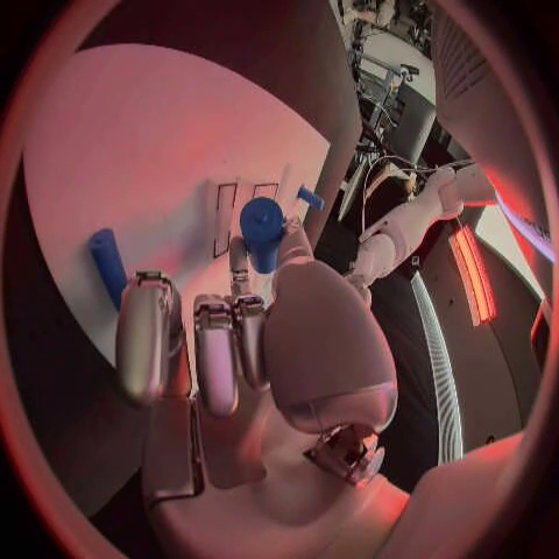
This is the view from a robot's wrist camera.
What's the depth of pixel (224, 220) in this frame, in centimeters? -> around 12.4 centimeters
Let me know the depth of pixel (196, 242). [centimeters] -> around 12.3 centimeters
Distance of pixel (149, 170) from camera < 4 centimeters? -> no
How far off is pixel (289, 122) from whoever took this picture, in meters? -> around 0.140 meters
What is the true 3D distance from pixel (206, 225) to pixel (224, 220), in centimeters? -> around 1.6 centimeters
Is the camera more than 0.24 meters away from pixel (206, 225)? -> no
